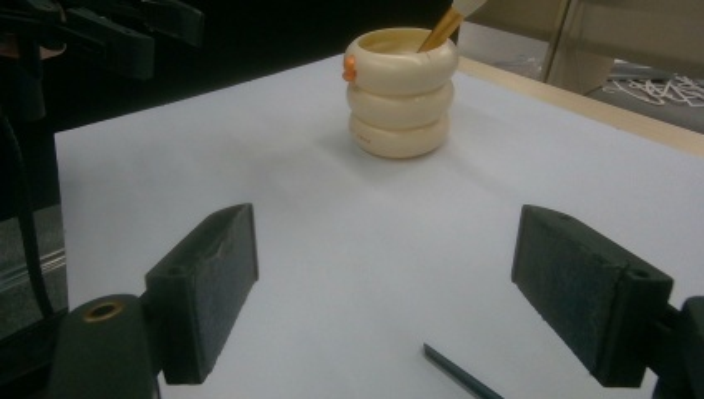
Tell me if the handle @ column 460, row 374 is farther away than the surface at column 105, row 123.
no

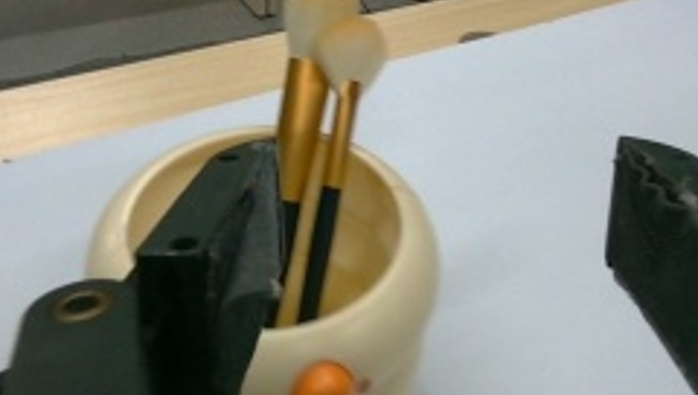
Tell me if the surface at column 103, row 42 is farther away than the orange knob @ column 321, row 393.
yes

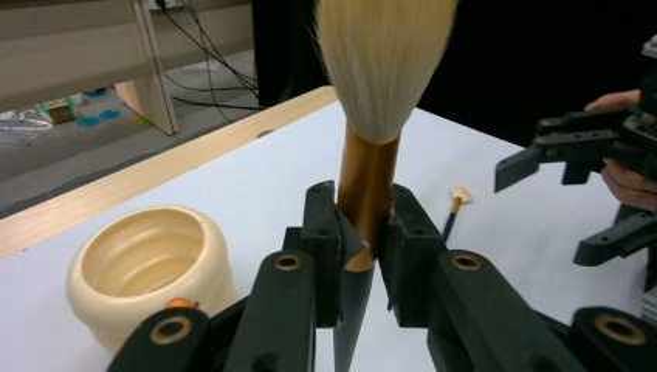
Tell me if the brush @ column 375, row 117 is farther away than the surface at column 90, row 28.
no

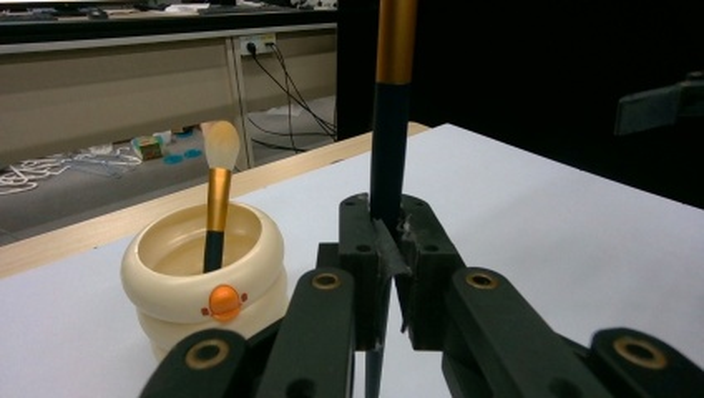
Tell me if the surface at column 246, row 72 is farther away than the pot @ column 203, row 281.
yes

